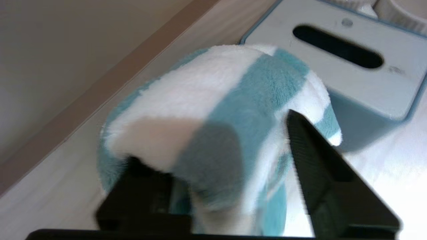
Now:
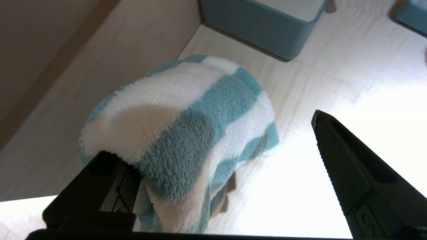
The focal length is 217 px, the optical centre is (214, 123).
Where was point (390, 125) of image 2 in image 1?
out of view
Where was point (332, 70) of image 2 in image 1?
[407, 169]
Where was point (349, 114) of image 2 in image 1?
out of view
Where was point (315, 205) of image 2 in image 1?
out of view
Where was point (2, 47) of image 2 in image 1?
out of view
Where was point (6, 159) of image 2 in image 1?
out of view
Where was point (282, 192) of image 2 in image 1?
out of view
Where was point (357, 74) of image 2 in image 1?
out of view
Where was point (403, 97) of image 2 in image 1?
out of view
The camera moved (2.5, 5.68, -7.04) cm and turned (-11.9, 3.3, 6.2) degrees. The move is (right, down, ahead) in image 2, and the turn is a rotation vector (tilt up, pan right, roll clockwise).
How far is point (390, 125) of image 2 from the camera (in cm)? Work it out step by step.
Same point in image 1: out of view, so can't triangulate
Estimated depth ≈ 30.0 cm
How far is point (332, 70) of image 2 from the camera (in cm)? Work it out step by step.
Same point in image 1: (407, 169)
Lens distortion: small
Corrected for the turn = (407, 169) rotated by (11.9, -3.3, -6.2) degrees = (385, 103)
Disparity in x = 385 - 332 = 53 px
Pixels from centre = 385 - 214 = 171 px
Depth = (focal length × move right - pixels from centre × move ahead) / disparity = (217 × 2.5 - 171 × (-7.04)) / 53 = (542.5 - (-1203.84)) / 53 = 1746.34 / 53 = 32.9 cm
